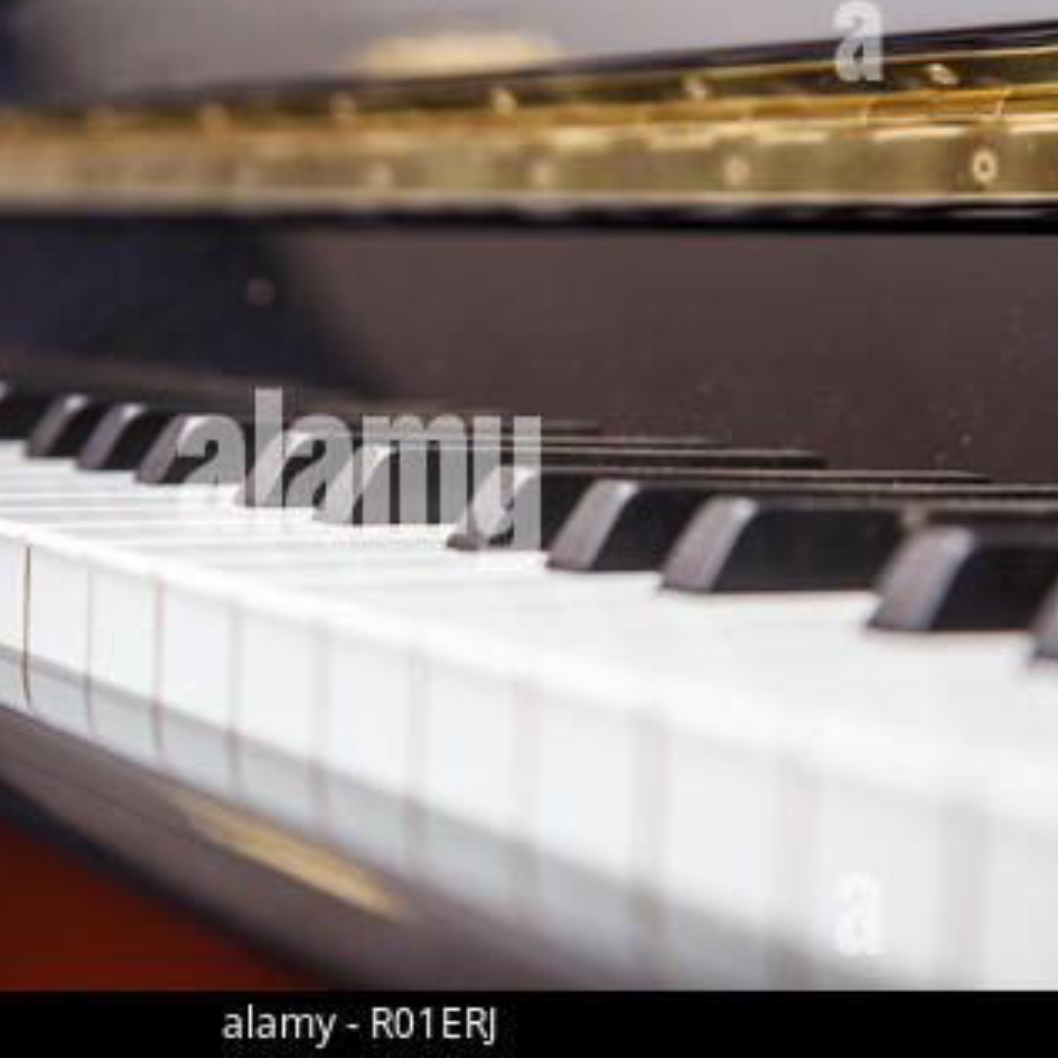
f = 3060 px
**Question:** Estimate how far from the lens the black piano key located at (599, 515) is.
**Answer:** 41.9 cm

